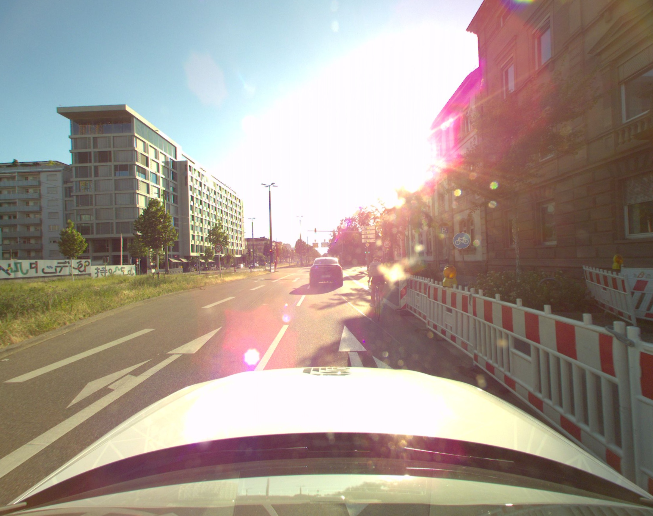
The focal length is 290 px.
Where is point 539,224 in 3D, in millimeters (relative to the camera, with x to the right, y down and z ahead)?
(9594, -1472, 13117)

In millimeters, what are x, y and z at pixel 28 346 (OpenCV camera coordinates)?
(-5462, 1599, 5196)

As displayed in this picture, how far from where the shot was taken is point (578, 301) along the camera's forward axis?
724 centimetres

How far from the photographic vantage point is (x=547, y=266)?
41.2 feet

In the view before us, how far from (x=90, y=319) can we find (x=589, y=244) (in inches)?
628

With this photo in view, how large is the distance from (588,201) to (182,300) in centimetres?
1556

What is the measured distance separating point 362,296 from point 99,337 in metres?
8.61

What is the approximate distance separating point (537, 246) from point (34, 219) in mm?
93835

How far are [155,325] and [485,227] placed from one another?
57.1ft

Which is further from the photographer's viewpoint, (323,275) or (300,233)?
(300,233)

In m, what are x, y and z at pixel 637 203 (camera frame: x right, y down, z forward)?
(11.07, -1.91, 10.44)

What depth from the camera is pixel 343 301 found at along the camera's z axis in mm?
10806

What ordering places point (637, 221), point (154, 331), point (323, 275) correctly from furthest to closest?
point (323, 275) → point (637, 221) → point (154, 331)

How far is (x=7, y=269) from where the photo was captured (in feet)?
106

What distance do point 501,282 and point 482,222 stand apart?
33.7ft

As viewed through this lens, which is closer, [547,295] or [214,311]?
[547,295]

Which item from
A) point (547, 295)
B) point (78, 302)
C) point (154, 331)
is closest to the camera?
point (154, 331)

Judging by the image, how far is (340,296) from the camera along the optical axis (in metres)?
12.2

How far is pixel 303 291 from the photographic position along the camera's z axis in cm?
1430

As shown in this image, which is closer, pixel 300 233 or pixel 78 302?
pixel 78 302

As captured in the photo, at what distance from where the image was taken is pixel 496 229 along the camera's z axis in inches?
634

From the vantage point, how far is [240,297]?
1246 centimetres

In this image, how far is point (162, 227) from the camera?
17.8m
